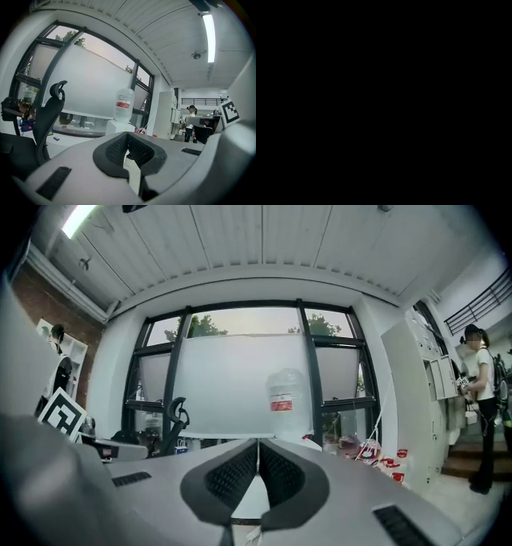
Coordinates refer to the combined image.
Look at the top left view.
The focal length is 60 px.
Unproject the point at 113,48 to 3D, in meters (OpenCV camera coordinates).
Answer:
(-0.379, -1.425, 1.245)

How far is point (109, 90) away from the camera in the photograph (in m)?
1.23

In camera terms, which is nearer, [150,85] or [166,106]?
[166,106]

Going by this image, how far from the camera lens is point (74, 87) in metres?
0.83

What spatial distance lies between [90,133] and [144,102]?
187.1 centimetres

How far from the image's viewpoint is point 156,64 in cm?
175.9

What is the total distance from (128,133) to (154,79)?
8.488ft

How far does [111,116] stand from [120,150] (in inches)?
50.03

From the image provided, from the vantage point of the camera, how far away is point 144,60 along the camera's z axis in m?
1.71

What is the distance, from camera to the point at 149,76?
2.27m

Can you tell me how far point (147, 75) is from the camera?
7.095 ft

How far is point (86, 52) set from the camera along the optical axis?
86.5cm

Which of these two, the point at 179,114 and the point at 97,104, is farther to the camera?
the point at 179,114

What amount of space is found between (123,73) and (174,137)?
3.27 m

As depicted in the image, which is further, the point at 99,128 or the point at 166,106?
the point at 166,106

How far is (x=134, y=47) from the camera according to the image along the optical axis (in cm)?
131.0

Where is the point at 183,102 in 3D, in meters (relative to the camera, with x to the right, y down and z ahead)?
(7.177, -0.045, 6.144)
